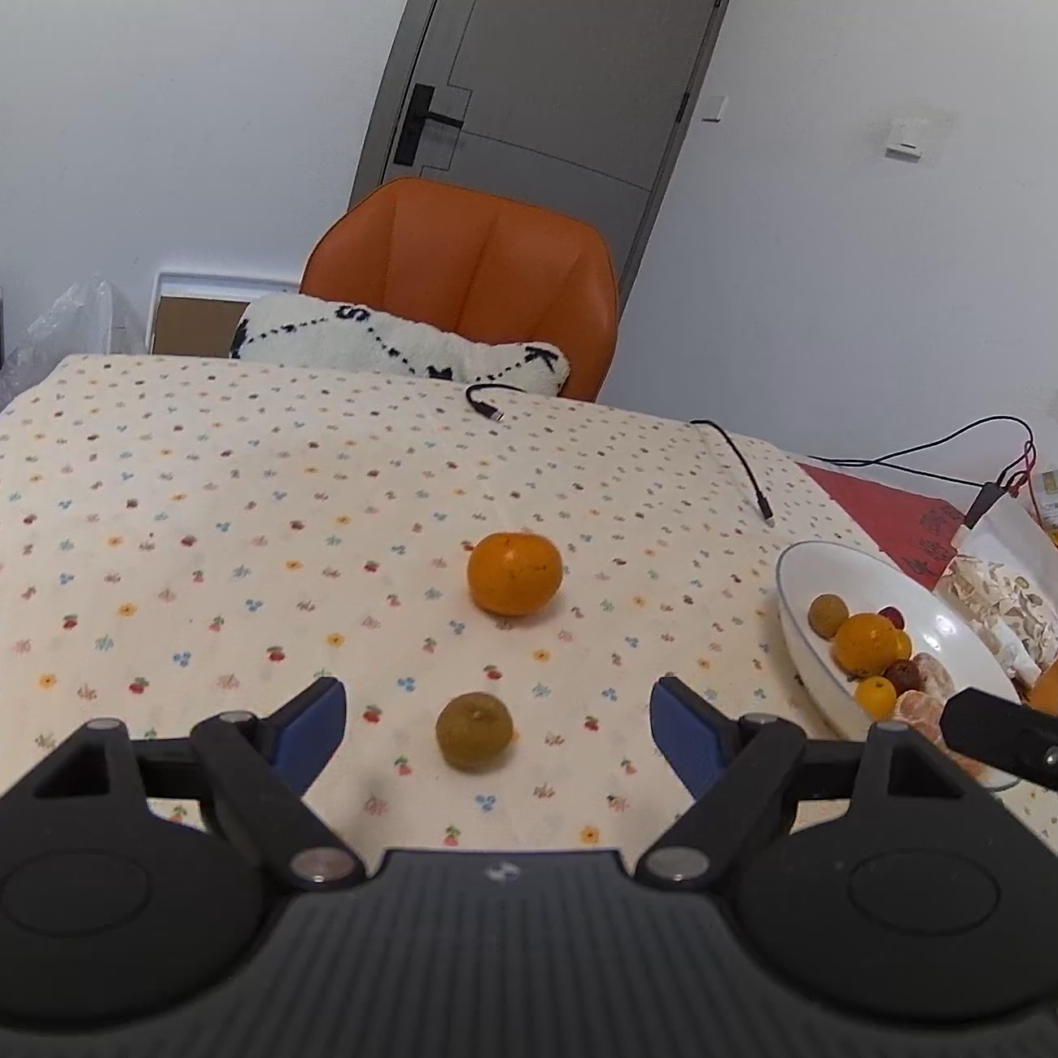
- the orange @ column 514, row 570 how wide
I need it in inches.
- 1.7 inches
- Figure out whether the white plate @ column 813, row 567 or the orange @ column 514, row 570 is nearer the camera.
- The orange
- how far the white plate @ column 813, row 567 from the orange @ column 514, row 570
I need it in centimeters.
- 21.3 centimeters
